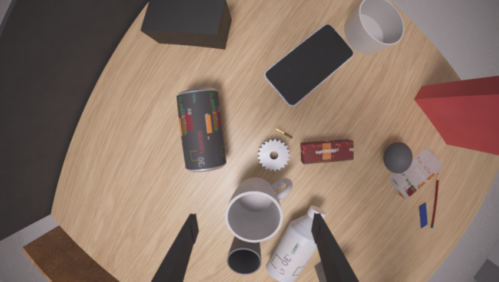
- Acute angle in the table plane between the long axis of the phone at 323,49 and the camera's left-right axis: 41 degrees
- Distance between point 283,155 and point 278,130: 43mm
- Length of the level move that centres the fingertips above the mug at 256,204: 60mm
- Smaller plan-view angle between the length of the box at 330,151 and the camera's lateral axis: 4 degrees
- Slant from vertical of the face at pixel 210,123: 47 degrees
